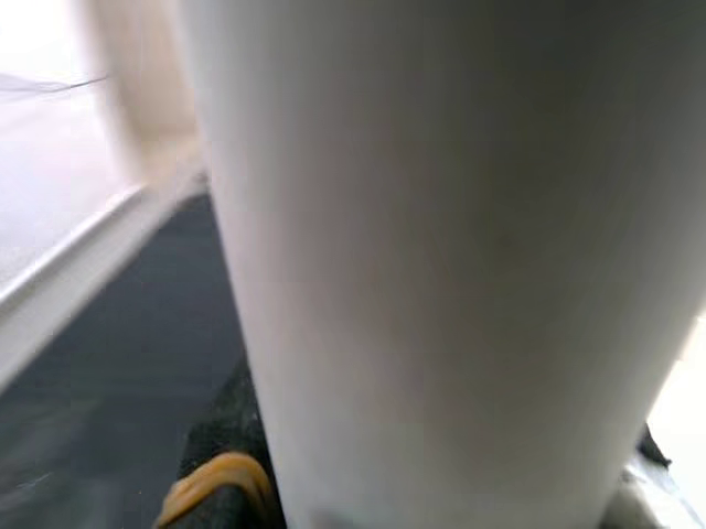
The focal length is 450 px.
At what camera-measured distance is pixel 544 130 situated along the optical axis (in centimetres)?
3.7

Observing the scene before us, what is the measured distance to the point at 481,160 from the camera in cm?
3.9

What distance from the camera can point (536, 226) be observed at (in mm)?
40

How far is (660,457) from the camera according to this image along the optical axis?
6.3 centimetres

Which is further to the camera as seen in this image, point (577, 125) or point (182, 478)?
point (182, 478)

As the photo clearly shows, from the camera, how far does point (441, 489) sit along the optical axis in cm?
5.8

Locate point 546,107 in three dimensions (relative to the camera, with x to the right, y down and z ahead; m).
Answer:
(0.016, -0.013, 0.036)

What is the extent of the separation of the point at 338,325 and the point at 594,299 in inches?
1.03

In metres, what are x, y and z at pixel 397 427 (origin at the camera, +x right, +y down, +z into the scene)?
(0.005, 0.020, 0.054)

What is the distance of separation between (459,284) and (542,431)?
0.075ft

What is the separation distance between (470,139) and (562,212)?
1.1 cm

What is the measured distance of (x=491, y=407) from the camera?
0.163 feet

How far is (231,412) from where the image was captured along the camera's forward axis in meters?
0.07

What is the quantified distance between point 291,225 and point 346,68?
0.054 feet

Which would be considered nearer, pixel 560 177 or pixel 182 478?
pixel 560 177

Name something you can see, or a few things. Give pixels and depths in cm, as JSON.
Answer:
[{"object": "leg", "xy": [441, 252], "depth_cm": 4.2}]

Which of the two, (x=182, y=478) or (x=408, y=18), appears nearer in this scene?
(x=408, y=18)

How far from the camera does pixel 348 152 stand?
0.04 meters
